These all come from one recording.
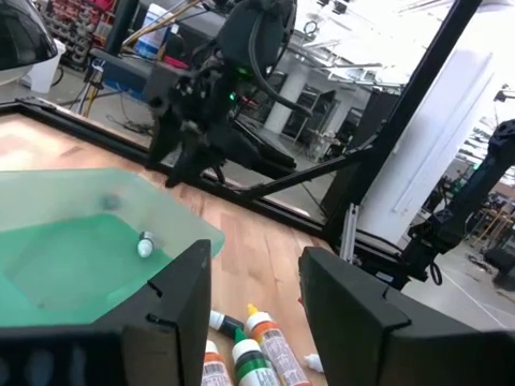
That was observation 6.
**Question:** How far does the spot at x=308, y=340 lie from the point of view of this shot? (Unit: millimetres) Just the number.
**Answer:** 415

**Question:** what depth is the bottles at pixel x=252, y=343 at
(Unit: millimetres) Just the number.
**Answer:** 312

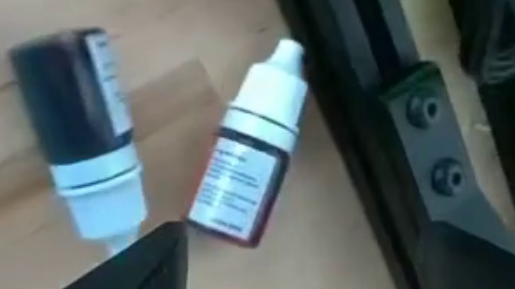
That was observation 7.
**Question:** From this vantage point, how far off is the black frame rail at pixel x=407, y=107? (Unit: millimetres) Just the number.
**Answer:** 137

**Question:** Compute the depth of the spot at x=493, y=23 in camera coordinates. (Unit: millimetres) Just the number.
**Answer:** 150

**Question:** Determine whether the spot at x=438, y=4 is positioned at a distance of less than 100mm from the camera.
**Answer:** No

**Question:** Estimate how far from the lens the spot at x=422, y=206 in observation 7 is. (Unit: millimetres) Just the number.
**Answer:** 143

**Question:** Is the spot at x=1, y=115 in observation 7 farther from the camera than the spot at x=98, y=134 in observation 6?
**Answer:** No

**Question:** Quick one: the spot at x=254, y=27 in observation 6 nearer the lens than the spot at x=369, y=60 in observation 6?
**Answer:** Yes

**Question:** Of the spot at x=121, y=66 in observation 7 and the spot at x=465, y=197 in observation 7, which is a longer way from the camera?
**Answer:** spot at x=465, y=197 in observation 7

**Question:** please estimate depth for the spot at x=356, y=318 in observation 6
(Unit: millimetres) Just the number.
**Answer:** 73

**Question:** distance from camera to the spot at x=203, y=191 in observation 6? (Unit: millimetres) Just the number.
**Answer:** 680

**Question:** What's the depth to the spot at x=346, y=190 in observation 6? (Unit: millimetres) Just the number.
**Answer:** 761

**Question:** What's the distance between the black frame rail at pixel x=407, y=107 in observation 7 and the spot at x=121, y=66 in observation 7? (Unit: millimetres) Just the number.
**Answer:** 68

